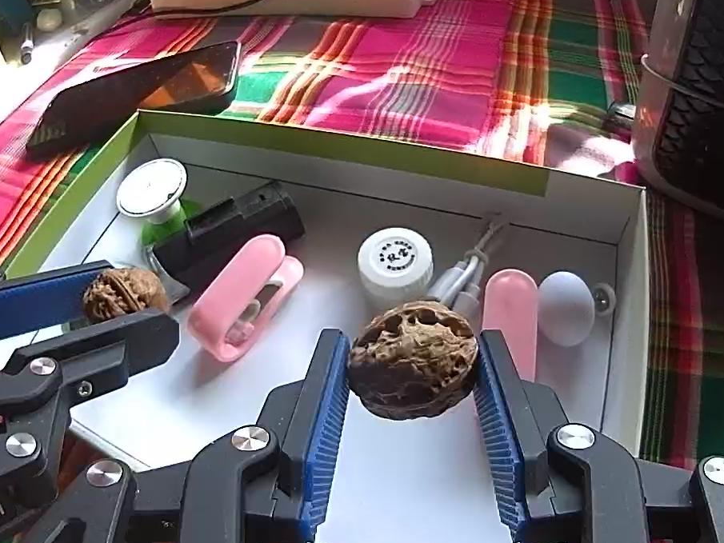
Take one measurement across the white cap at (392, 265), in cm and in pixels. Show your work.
True size ≈ 2.7 cm
Edge pixels: (359, 277), (432, 251)
Size in the image = √((432 - 359)² + (277 - 251)²) = 77 px
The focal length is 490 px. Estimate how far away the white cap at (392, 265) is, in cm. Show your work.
Depth = focal length · true size / size in the image = 490 · 2.7 / 77 = 17.2 cm
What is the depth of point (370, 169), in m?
0.204
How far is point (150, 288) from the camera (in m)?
0.135
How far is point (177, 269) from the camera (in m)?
0.177
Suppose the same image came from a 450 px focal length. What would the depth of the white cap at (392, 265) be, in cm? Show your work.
Depth = focal length · true size / size in the image = 450 · 2.7 / 77 = 15.8 cm
